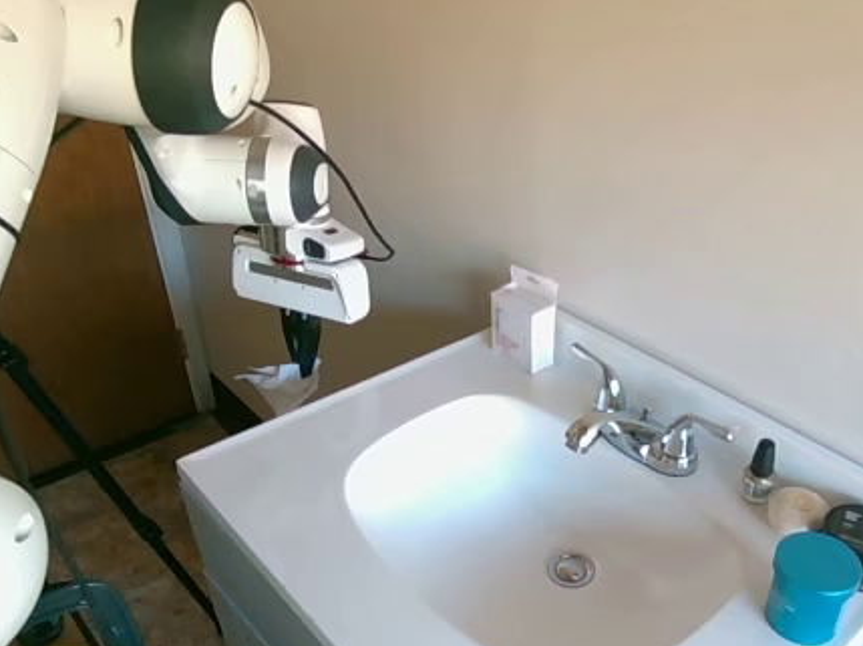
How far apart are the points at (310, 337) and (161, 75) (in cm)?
60.4
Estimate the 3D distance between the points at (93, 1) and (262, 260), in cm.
58.7
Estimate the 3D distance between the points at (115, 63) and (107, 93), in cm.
2.3
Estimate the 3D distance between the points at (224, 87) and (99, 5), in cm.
7.3
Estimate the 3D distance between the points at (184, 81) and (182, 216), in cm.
43.9
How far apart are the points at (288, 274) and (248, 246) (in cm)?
6.8
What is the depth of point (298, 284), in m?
0.993
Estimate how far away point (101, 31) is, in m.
0.435
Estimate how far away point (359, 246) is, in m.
0.972
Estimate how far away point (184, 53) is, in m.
0.444
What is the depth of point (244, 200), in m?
0.837
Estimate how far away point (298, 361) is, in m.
1.053
